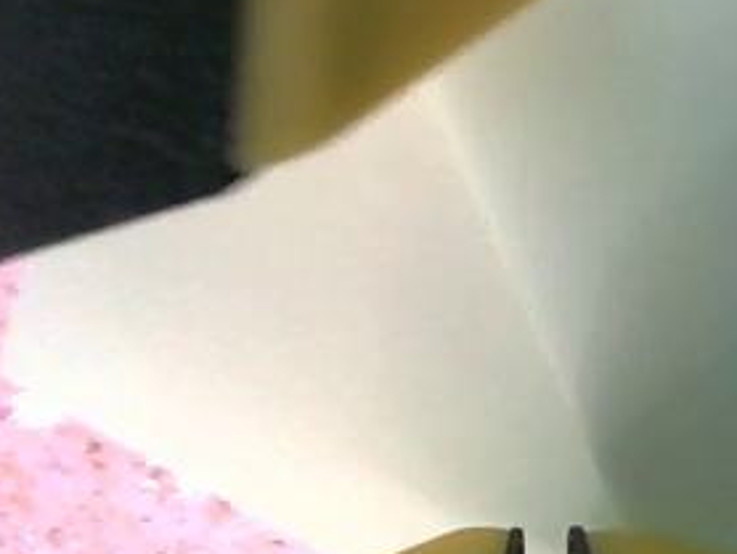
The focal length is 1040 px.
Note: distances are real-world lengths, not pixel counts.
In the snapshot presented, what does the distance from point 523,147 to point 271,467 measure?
58mm

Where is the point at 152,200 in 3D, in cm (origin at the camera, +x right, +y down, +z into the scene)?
(-1.1, -0.4, 5.6)

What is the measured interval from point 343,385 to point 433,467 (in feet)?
0.051

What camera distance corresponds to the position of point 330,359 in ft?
0.396

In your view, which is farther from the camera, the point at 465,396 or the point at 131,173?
the point at 465,396

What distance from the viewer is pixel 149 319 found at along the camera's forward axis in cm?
14.3

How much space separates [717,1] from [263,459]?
0.269 feet

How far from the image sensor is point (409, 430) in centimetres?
11.1

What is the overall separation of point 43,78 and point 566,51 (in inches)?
2.09

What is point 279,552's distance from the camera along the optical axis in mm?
140

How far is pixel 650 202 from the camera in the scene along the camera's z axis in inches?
3.56

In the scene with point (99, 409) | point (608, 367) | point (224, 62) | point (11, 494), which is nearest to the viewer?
point (224, 62)

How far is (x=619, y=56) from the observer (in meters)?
0.088

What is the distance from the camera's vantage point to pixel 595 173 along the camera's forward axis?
9.3 centimetres

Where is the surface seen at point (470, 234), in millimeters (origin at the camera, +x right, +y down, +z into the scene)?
(10, -4, 102)

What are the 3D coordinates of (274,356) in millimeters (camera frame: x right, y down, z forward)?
(-11, 9, 128)

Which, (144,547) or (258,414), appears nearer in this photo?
(258,414)

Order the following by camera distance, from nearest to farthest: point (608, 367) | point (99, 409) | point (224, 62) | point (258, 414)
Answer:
point (224, 62) → point (608, 367) → point (258, 414) → point (99, 409)

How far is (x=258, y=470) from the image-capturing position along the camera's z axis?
137 millimetres

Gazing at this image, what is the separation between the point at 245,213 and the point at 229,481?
0.038 meters

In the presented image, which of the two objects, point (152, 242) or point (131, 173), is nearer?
point (131, 173)

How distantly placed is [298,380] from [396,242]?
24mm

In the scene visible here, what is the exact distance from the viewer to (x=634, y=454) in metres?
0.094
